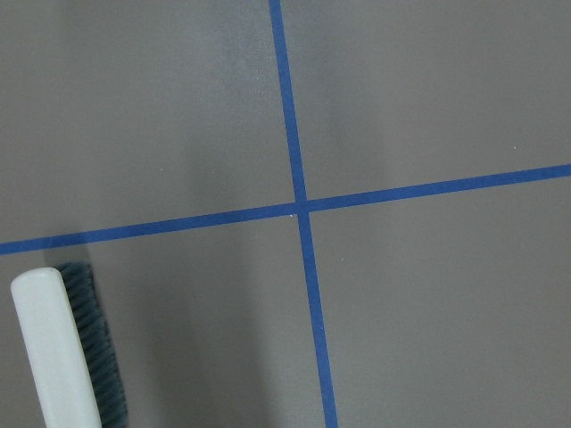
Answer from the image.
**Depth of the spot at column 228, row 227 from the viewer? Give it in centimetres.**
~35.1 centimetres

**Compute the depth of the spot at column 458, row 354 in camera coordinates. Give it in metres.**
~0.340 metres

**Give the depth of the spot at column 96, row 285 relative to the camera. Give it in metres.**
~0.352 metres

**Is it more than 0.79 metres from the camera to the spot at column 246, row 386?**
no

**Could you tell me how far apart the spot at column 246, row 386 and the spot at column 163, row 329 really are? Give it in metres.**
~0.084 metres

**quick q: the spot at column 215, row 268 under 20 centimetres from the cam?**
no

